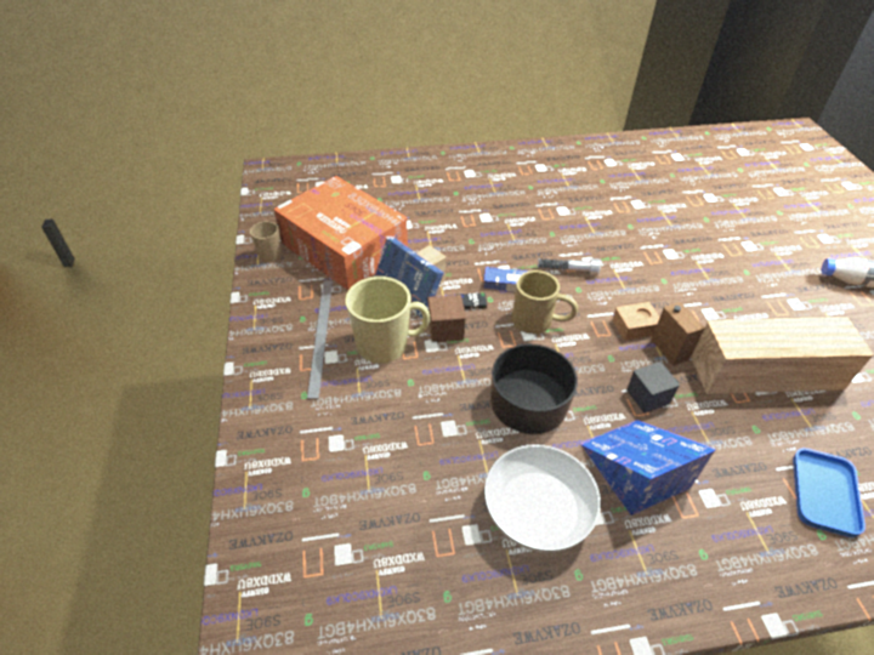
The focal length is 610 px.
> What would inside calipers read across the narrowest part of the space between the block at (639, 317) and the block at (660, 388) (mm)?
89
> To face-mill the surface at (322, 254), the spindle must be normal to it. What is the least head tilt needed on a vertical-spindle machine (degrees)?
90
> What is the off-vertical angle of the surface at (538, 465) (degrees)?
45
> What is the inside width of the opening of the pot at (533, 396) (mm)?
118
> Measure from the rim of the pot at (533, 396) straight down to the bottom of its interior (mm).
57
